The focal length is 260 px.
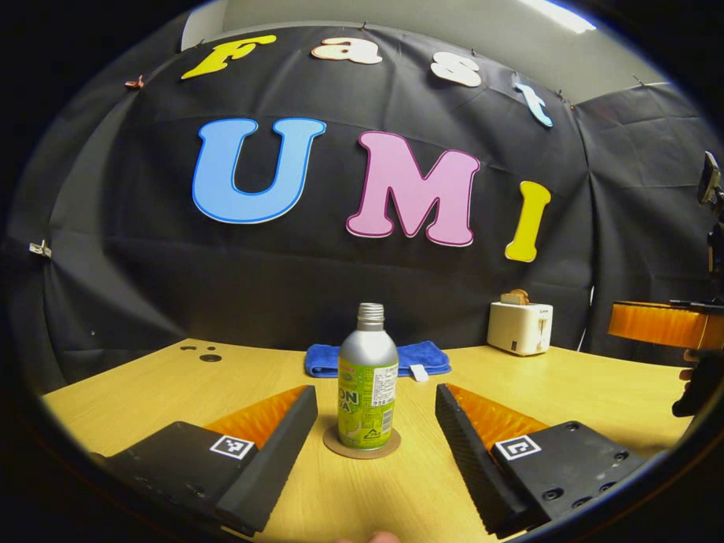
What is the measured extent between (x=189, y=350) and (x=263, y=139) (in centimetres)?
60.6

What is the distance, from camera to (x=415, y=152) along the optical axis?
1.850 feet

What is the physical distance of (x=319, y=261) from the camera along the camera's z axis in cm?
56.1

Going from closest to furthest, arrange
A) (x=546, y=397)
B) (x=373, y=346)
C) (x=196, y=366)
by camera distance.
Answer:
1. (x=373, y=346)
2. (x=546, y=397)
3. (x=196, y=366)

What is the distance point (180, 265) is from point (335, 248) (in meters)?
0.413

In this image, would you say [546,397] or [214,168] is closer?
[546,397]

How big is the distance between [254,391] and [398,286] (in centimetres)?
41.2

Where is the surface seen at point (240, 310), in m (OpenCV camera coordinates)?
(-0.295, 0.105, 0.554)

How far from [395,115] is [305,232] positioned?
42.7cm

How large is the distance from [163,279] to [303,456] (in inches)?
23.94

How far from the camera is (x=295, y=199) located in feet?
1.742

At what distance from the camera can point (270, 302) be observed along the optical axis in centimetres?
55.9

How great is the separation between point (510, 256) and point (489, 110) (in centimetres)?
56.1

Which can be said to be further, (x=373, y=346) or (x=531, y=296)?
(x=531, y=296)

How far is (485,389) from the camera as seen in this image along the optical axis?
0.377 meters

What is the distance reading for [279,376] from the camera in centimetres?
42.9

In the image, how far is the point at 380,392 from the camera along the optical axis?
0.715 ft

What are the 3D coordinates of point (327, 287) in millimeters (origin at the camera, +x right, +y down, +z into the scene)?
(-79, 41, 570)

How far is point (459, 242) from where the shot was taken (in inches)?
23.86

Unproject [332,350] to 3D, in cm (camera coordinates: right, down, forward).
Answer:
(-7.2, 21.0, 55.8)

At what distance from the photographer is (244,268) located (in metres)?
0.544

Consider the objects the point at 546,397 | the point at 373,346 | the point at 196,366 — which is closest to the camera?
the point at 373,346
